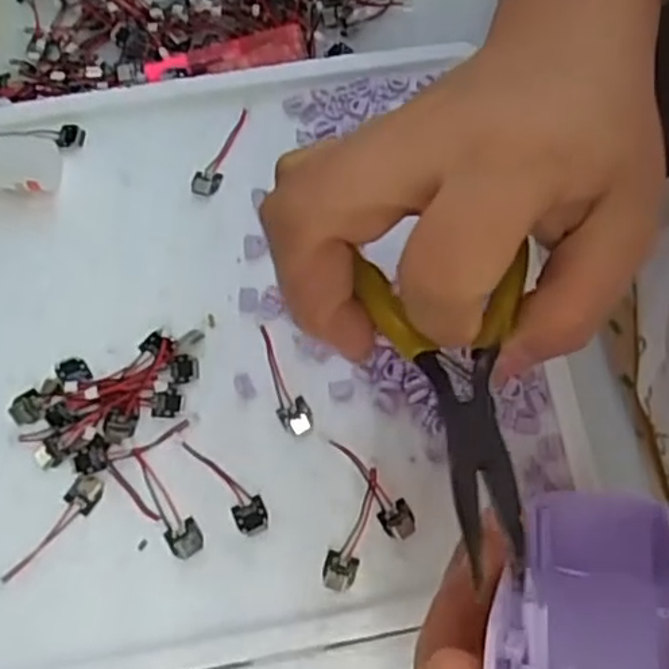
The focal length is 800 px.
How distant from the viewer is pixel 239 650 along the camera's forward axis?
0.310m

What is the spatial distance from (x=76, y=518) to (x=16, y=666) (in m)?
0.053

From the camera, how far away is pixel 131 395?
33.5 centimetres

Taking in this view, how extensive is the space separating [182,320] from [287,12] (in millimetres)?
172

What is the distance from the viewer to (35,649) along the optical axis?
315 mm

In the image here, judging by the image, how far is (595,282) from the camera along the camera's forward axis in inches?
7.97

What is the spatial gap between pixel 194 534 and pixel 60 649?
61mm

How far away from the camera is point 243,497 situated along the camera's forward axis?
328 millimetres

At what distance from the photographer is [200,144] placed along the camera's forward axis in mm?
372

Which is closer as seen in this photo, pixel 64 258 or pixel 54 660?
pixel 54 660

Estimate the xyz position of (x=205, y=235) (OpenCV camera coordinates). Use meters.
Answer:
(-0.058, -0.046, 0.362)

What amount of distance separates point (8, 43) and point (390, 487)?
0.977 ft

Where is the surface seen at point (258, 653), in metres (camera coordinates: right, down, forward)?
(-0.027, 0.115, 0.308)

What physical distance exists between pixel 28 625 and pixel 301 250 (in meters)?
0.209

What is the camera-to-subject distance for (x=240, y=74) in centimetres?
37.3

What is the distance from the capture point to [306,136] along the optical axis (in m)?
0.371

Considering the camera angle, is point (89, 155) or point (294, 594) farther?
point (89, 155)

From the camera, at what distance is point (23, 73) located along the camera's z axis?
40.1 cm

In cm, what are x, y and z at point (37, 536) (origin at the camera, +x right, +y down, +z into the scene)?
(-11.5, 7.7, 32.8)

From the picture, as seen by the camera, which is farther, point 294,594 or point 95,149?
point 95,149

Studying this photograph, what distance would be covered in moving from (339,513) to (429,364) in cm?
14.1
